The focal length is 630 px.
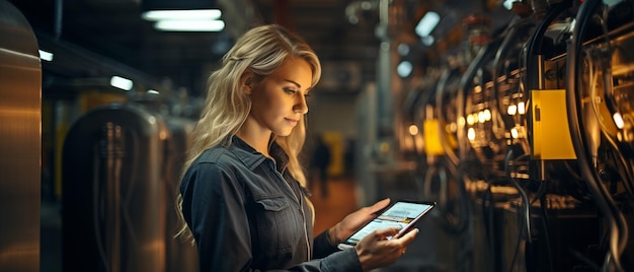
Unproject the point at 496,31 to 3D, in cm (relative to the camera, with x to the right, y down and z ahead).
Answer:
(75, -43, 263)

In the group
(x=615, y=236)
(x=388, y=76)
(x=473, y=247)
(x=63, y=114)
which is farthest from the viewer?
(x=388, y=76)

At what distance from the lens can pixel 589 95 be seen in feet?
6.05

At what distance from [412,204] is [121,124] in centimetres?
203

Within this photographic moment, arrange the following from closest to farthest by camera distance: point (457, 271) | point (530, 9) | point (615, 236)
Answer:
point (615, 236) < point (530, 9) < point (457, 271)

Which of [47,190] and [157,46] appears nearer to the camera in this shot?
[47,190]

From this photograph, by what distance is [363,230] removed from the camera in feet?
6.09

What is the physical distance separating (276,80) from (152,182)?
197 centimetres

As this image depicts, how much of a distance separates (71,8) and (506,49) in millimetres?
4345

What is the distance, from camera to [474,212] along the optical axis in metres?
3.05

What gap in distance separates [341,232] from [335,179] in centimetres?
1883

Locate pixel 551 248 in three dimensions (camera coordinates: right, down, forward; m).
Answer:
(0.78, 0.37, 2.10)

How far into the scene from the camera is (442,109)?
4039 mm

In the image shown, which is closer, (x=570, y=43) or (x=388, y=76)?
(x=570, y=43)

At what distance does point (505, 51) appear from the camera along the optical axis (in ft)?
7.63

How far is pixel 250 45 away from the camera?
1.83 metres

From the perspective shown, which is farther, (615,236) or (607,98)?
(607,98)

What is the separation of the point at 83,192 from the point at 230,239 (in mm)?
1978

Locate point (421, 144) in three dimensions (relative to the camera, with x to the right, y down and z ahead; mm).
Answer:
(903, 74, 5438)

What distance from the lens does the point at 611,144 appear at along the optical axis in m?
1.85

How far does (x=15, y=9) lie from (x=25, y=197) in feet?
1.89

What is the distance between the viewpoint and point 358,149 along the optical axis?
12797 mm

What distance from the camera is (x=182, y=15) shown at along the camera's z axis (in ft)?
13.2
